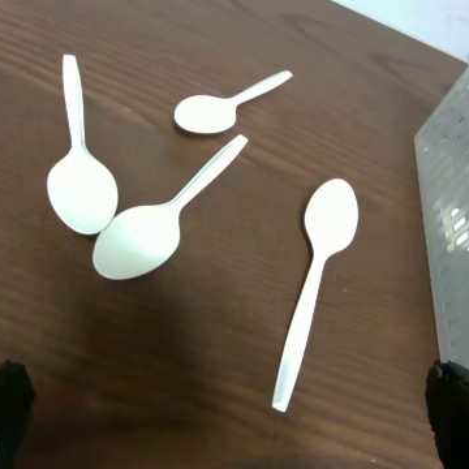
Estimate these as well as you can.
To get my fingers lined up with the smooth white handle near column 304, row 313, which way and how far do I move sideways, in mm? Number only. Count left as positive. -48
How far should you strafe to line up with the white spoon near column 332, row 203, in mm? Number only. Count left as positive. -76
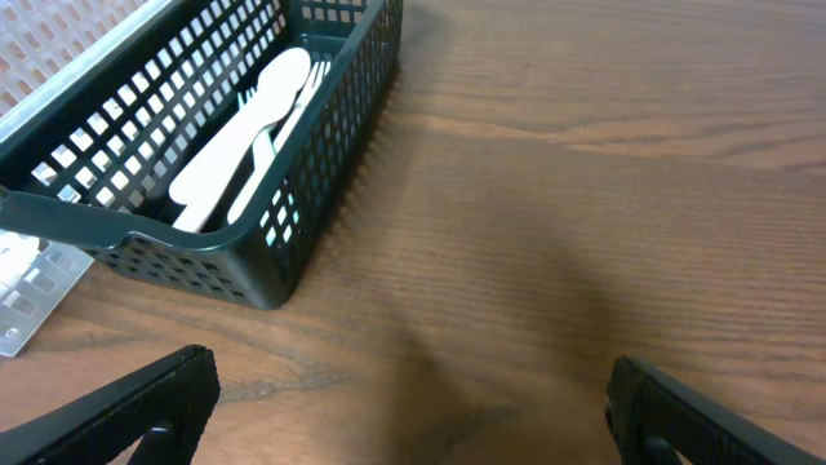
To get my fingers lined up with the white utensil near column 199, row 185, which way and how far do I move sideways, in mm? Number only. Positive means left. 135
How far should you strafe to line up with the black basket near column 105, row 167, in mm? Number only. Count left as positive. 173
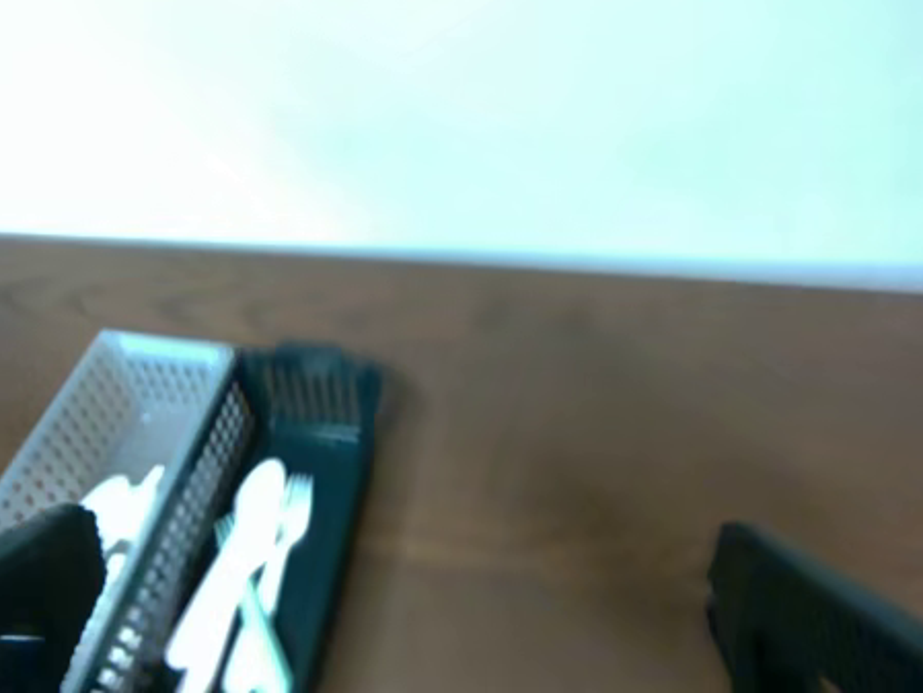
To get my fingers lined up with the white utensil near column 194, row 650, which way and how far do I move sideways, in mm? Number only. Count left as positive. 146
